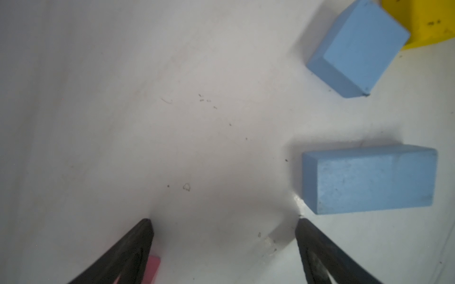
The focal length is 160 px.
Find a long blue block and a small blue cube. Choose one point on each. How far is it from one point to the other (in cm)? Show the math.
Long blue block: pixel (372, 179), depth ≈ 7.9 cm
Small blue cube: pixel (365, 38), depth ≈ 7.2 cm
Offset in the image plane ≈ 6.2 cm
Depth offset = 7.9 - 7.2 = 0.7 cm
Straight-line distance = √(offset in the image plane² + depth offset²) = √(6.2² + 0.7²) = 6.2 cm
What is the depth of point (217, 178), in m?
0.09
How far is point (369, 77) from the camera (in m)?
0.07
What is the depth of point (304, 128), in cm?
8.9
